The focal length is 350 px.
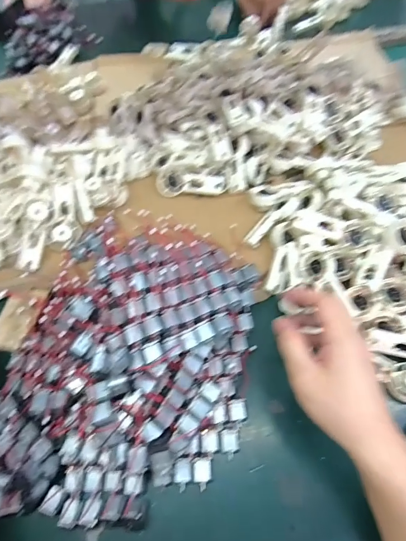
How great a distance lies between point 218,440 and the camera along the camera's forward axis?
35.6 cm

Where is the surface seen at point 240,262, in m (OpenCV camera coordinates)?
(0.049, -0.011, 0.455)

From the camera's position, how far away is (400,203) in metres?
0.443

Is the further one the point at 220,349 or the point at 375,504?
the point at 220,349

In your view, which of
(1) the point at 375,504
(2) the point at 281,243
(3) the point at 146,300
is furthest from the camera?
(2) the point at 281,243

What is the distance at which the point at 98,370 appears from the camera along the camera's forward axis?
327 mm

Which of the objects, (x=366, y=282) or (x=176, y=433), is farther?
(x=366, y=282)

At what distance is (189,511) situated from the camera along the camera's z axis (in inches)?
13.29

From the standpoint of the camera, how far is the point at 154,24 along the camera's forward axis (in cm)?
102.1

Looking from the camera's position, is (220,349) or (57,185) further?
(57,185)

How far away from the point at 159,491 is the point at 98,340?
0.530 feet

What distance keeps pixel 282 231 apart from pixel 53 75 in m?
0.489

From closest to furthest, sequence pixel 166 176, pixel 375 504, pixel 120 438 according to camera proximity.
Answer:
pixel 375 504 → pixel 120 438 → pixel 166 176

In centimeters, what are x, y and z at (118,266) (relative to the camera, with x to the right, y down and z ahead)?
(-9.4, -0.5, 38.9)

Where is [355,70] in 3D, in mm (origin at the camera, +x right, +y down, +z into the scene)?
(235, -309, 537)

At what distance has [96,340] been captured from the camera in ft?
1.202

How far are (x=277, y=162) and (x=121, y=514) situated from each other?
0.478 metres

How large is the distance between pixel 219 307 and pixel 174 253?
0.096 m

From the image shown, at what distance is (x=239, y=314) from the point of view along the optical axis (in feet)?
1.374

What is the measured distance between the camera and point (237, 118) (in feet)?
1.570

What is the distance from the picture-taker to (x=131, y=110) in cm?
59.4

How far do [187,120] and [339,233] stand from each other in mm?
286

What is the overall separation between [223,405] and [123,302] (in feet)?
0.498
